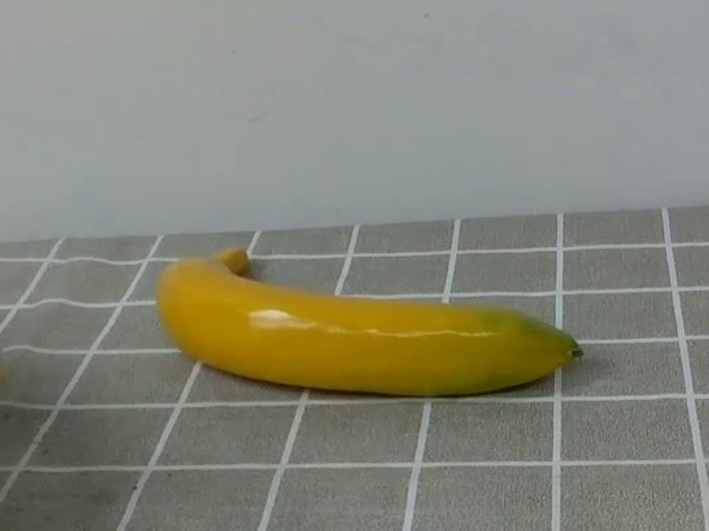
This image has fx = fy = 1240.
Which is closer: the point at (48, 2), the point at (335, 402)?
The point at (335, 402)
Is the separation between the point at (465, 478) and the camera under 100 centimetres? Return a boolean.
True
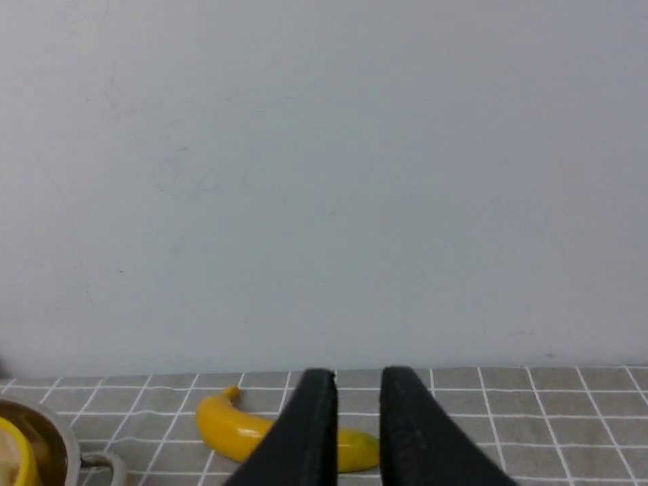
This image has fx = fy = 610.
Which is closer: the point at (149, 154), the point at (609, 37)?
The point at (609, 37)
Is the separation between the point at (138, 133) and the camera under 100 centimetres? Return a boolean.
True
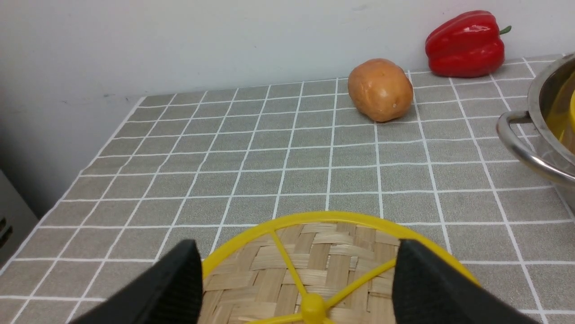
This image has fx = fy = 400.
Which is closer: the point at (201, 14), the point at (369, 261)?
The point at (369, 261)
Is the separation between the point at (513, 273) and the camera under 15 centimetres? Return a boolean.
False
